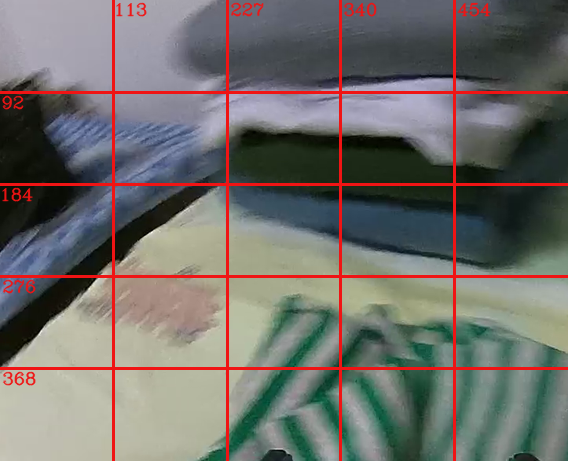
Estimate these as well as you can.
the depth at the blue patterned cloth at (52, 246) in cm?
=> 58.0
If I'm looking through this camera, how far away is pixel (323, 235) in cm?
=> 41.8
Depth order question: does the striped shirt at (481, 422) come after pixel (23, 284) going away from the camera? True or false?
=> false
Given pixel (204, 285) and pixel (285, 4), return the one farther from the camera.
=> pixel (204, 285)
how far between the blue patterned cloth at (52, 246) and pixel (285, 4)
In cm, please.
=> 37.6
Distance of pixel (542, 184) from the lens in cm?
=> 34.0
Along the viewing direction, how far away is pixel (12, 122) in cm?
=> 57.3
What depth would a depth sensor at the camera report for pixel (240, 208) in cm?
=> 46.8
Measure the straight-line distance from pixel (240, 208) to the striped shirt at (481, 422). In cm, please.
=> 30.0
